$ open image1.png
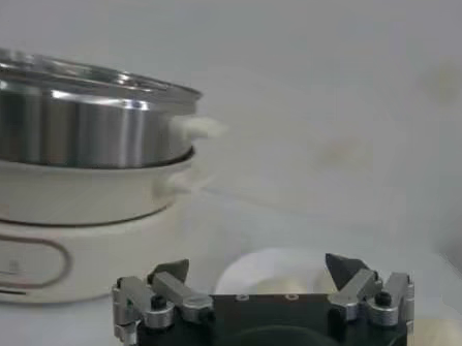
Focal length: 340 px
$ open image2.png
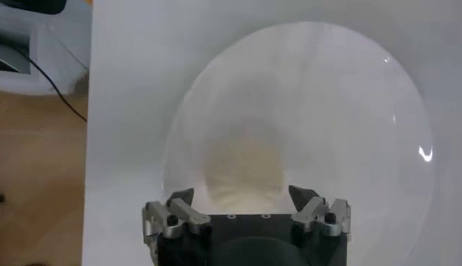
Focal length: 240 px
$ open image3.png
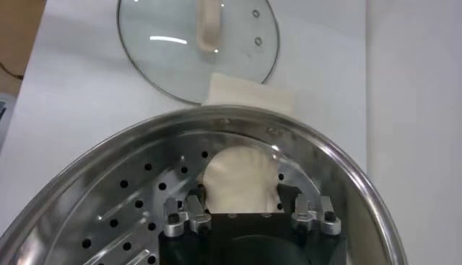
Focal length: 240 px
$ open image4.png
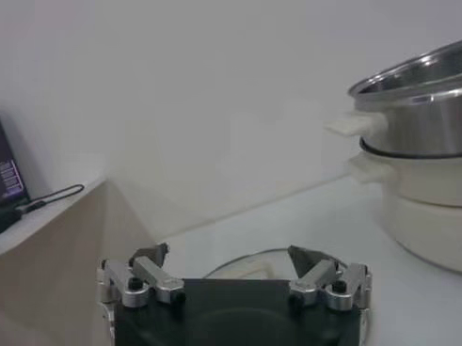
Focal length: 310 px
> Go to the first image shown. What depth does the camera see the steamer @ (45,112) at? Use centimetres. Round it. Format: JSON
{"answer_cm": 26}
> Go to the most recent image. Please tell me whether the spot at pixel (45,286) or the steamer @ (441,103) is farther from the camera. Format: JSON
{"answer": "spot at pixel (45,286)"}
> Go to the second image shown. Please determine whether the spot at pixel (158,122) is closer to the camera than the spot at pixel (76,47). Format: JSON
{"answer": true}
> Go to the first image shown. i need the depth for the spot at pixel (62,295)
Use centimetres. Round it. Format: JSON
{"answer_cm": 31}
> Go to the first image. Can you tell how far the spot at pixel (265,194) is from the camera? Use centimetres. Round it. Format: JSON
{"answer_cm": 71}
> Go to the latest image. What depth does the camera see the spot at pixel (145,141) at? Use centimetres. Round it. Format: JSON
{"answer_cm": 72}
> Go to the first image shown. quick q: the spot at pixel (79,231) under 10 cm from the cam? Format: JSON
{"answer": false}
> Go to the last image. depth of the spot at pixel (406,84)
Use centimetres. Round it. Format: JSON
{"answer_cm": 46}
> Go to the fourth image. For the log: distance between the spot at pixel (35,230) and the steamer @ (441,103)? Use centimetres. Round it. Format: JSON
{"answer_cm": 55}
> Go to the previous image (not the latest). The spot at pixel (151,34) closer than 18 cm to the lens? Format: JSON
{"answer": false}
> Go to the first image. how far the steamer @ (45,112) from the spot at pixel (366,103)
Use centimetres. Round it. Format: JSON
{"answer_cm": 55}
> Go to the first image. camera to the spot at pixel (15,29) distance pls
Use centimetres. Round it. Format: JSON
{"answer_cm": 75}
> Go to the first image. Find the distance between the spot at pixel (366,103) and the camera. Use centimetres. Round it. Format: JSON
{"answer_cm": 63}
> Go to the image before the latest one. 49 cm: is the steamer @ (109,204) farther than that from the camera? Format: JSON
{"answer": false}
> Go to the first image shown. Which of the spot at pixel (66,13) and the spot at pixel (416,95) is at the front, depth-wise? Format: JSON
{"answer": "spot at pixel (416,95)"}
